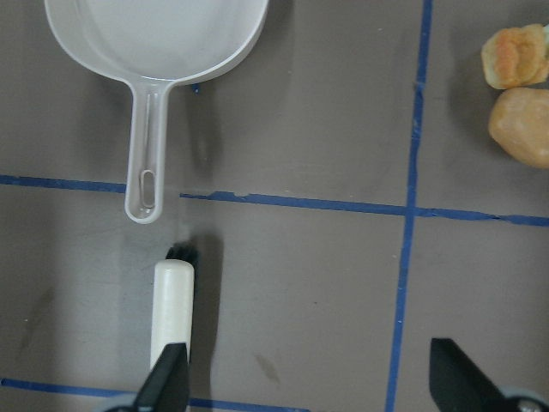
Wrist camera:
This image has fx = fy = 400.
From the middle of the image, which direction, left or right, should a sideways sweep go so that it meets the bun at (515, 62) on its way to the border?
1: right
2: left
1
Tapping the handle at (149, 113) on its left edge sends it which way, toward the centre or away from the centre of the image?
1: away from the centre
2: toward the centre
2
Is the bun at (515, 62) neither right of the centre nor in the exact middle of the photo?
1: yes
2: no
2
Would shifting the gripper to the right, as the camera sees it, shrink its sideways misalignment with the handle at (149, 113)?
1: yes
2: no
2
